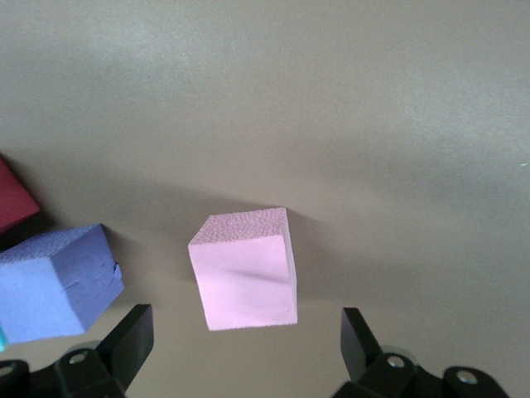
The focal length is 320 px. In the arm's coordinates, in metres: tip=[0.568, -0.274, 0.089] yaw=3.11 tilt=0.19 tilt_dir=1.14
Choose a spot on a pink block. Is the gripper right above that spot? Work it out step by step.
Pink block: pixel (242, 257)
Where the gripper would land: (255, 286)
Offset right in the picture ≈ -0.007 m
Offset up in the picture ≈ 0.019 m
Picture right, in the arm's axes = (cos(yaw), sin(yaw)) = (cos(3.11), sin(3.11)) = (-1.000, 0.032)
Picture up, in the arm's axes = (-sin(yaw), cos(yaw)) = (-0.032, -1.000)
Move = offset right × picture right + offset up × picture up = -0.007 × (-1.000, 0.032) + 0.019 × (-0.032, -1.000) = (0.006, -0.019) m
Target = tip + move = (0.568, -0.274) + (0.006, -0.019) = (0.574, -0.293) m
Length of the move = √(0.006² + (-0.019)²) = 0.01992 m
Lined up (within 0.02 m)? 0.01992 < 0.02, so yes
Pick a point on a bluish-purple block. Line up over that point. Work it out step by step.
Bluish-purple block: pixel (61, 277)
Where the gripper would land: (255, 286)
Offset right in the picture ≈ -0.132 m
Offset up in the picture ≈ 0.001 m
Picture right, in the arm's axes = (cos(yaw), sin(yaw)) = (cos(3.11), sin(3.11)) = (-1.000, 0.032)
Picture up, in the arm's axes = (-sin(yaw), cos(yaw)) = (-0.032, -1.000)
Move = offset right × picture right + offset up × picture up = -0.132 × (-1.000, 0.032) + 0.001 × (-0.032, -1.000) = (0.132, -0.005) m
Target = tip + move = (0.568, -0.274) + (0.132, -0.005) = (0.700, -0.279) m
Length of the move = √(0.132² + (-0.005)²) = 0.132 m
Lined up before the move (within 0.02 m)? 0.132 ≥ 0.02, so no
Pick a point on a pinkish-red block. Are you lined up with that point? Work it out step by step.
Pinkish-red block: pixel (17, 205)
Where the gripper would land: (255, 286)
Offset right in the picture ≈ -0.189 m
Offset up in the picture ≈ 0.040 m
Picture right, in the arm's axes = (cos(yaw), sin(yaw)) = (cos(3.11), sin(3.11)) = (-1.000, 0.032)
Picture up, in the arm's axes = (-sin(yaw), cos(yaw)) = (-0.032, -1.000)
Move = offset right × picture right + offset up × picture up = -0.189 × (-1.000, 0.032) + 0.040 × (-0.032, -1.000) = (0.188, -0.046) m
Target = tip + move = (0.568, -0.274) + (0.188, -0.046) = (0.756, -0.320) m
Length of the move = √(0.188² + (-0.046)²) = 0.194 m
Lined up (within 0.02 m)? 0.194 ≥ 0.02, so no
